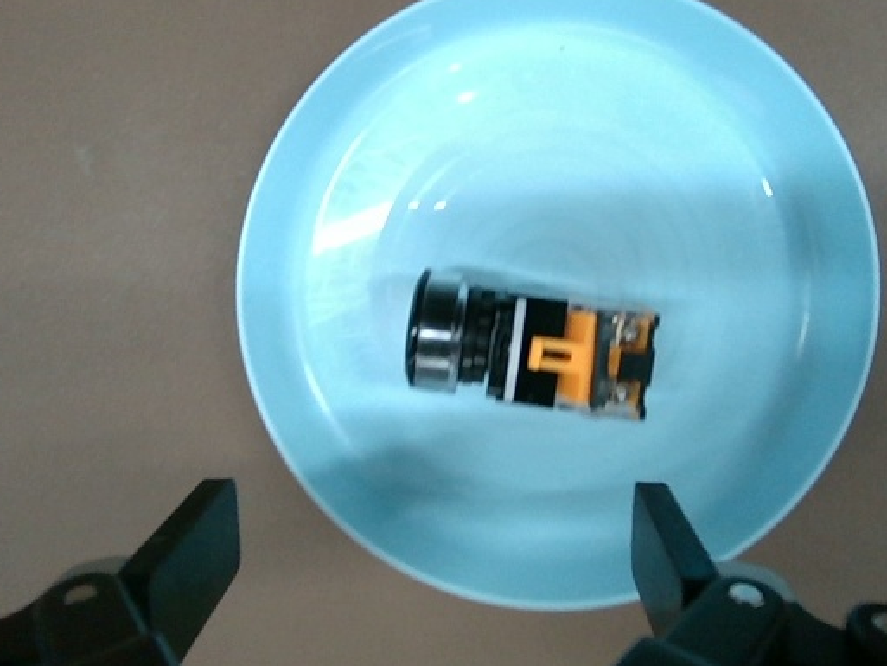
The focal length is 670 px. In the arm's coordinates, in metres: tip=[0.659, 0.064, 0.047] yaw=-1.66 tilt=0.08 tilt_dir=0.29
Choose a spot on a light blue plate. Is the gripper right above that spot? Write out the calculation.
Light blue plate: at (578, 132)
Spot straight below the gripper: (450, 459)
Offset right in the picture ≈ 0.041 m
Offset up in the picture ≈ 0.101 m
Picture right, in the arm's axes = (cos(yaw), sin(yaw)) = (cos(-1.66), sin(-1.66)) = (-0.089, -0.996)
Picture up, in the arm's axes = (-sin(yaw), cos(yaw)) = (0.996, -0.089)
Move = offset right × picture right + offset up × picture up = 0.041 × (-0.089, -0.996) + 0.101 × (0.996, -0.089) = (0.097, -0.050) m
Target = tip + move = (0.659, 0.064) + (0.097, -0.050) = (0.756, 0.014) m
Length of the move = √(0.097² + (-0.050)²) = 0.109 m
Lined up (within 0.02 m)? 0.109 ≥ 0.02, so no
